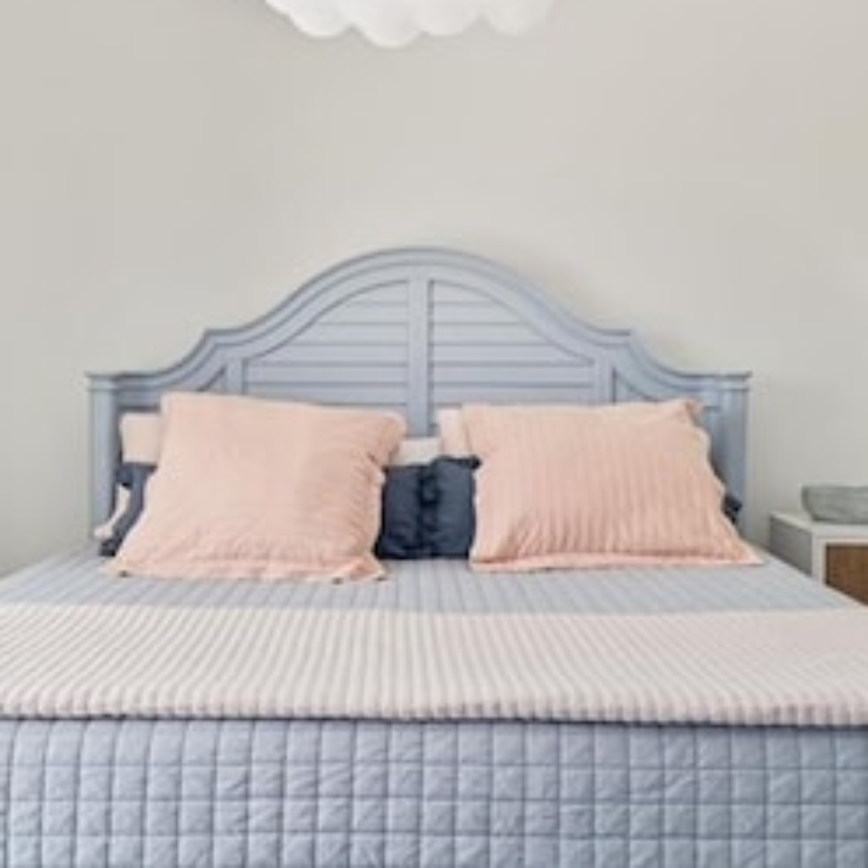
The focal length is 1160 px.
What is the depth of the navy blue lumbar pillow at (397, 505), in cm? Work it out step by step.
Edges: (401, 464), (399, 560)
Physical size ≈ 25.4 cm
Size in the image = sqrt((401 - 399)^2 + (560 - 464)^2) = 96 px
Distance = focal length * physical size / size in the image = 1160 * 25.4 / 96 = 306.9 cm
